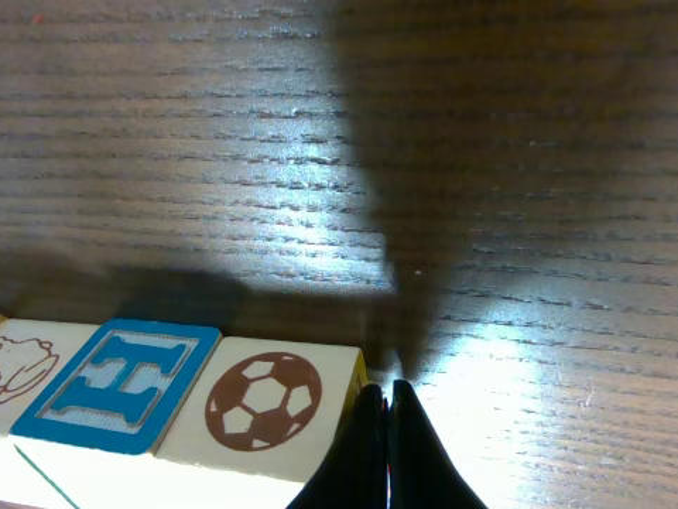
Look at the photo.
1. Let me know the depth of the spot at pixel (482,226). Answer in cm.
Approximately 7.0cm
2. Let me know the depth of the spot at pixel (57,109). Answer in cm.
Approximately 7.8cm
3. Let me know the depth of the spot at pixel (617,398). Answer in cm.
Approximately 8.4cm
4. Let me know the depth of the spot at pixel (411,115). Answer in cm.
Approximately 6.2cm
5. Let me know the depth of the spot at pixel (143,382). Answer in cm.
Approximately 9.3cm
